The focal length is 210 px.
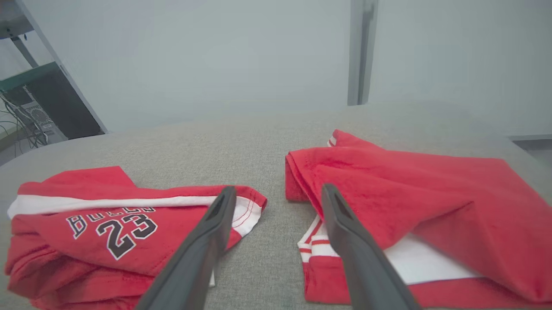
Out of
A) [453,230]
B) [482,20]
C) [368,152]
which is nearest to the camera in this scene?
[453,230]

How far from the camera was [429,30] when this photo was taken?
55.2 cm

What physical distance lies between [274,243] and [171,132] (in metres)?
0.347

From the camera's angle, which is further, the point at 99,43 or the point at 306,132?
the point at 99,43

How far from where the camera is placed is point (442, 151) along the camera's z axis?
10.38 inches

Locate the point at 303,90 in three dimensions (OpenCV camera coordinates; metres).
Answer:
(0.090, -0.267, 0.686)

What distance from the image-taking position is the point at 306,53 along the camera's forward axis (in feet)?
2.038

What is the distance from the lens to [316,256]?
0.162m

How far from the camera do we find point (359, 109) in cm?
39.4

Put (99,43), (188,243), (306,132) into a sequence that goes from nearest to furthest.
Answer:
1. (188,243)
2. (306,132)
3. (99,43)

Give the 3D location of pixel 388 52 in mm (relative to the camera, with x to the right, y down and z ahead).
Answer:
(322, -345, 598)

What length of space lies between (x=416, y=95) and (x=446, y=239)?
670mm

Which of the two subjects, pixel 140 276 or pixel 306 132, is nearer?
pixel 140 276

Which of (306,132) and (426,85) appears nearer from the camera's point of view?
(306,132)

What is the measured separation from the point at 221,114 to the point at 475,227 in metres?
0.755

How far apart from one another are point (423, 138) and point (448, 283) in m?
0.208

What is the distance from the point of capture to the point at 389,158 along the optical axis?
0.203 metres

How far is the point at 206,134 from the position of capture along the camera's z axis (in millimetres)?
391

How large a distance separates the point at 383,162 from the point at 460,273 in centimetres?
9.9

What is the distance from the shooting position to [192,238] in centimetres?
7.5

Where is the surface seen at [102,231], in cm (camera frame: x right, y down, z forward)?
(-12.9, 4.4, 15.5)

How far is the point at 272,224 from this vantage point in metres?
0.208

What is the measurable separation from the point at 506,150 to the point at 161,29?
839mm
